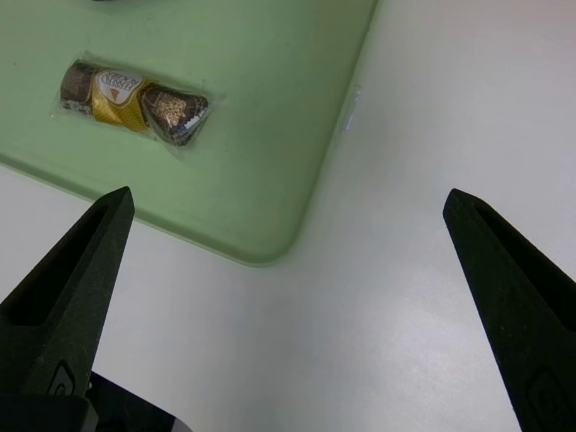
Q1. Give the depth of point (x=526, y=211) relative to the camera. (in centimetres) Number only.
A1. 26.4

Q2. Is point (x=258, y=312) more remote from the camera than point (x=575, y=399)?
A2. yep

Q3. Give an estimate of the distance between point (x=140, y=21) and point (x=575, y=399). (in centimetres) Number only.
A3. 34.5

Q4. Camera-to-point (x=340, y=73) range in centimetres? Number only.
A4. 28.3

